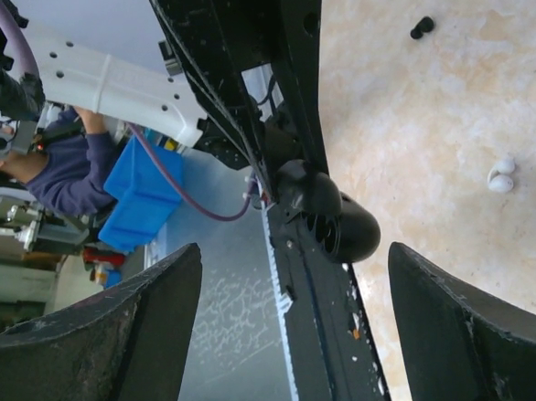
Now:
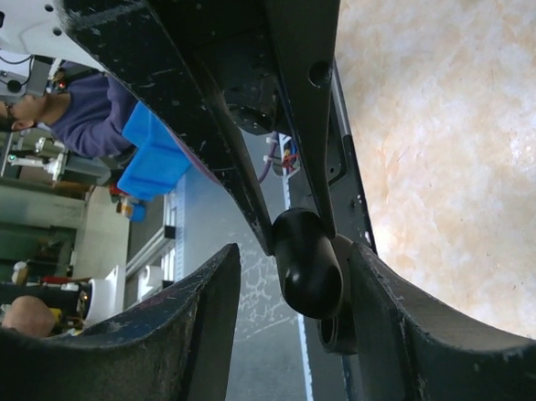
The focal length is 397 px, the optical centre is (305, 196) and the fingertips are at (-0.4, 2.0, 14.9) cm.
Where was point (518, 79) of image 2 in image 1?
[456, 101]
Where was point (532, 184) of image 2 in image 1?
[477, 184]
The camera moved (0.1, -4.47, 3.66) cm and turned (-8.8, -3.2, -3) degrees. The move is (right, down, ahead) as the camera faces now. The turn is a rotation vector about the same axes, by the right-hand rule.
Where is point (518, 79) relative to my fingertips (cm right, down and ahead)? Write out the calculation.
Match in image 1: (456, 101)
Lens distortion: small
Without the rotation = (456, 101) rotated by (8.8, 3.2, 3) degrees = (497, 40)
Shift in y = 40 - 79 = -39 px
Pixels from centre = 40 - 196 = -156 px
Depth = (focal length · move down - pixels from centre · move ahead) / shift = (397 · (-4.47) - (-156) · 3.66) / (-39) = (-1774.59 - (-570.96)) / (-39) = -1203.63 / (-39) = 30.9 cm
Right of the camera ≈ 16.8 cm
Down from the camera ≈ -9.2 cm
Offset = (right, down, depth) - fingertips = (16.8, -9.2, 30.9) - (-0.4, 2.0, 14.9) = (17.2, -11.2, 16.0) cm
Is that point where the fingertips would close? no
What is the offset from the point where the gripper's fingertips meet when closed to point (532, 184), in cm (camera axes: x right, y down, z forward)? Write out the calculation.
Match in image 1: (477, 184)
Lens distortion: small
Without the rotation = (477, 184) rotated by (8.8, 3.2, 3) degrees = (509, 131)
Shift in y = 131 - 184 = -53 px
Pixels from centre = 131 - 196 = -65 px
Depth = (focal length · move down - pixels from centre · move ahead) / shift = (397 · (-4.47) - (-65) · 3.66) / (-53) = (-1774.59 - (-237.9)) / (-53) = -1536.69 / (-53) = 29.0 cm
Right of the camera ≈ 16.8 cm
Down from the camera ≈ -0.8 cm
Offset = (right, down, depth) - fingertips = (16.8, -0.8, 29.0) - (-0.4, 2.0, 14.9) = (17.2, -2.8, 14.1) cm
Is that point where the fingertips would close? no
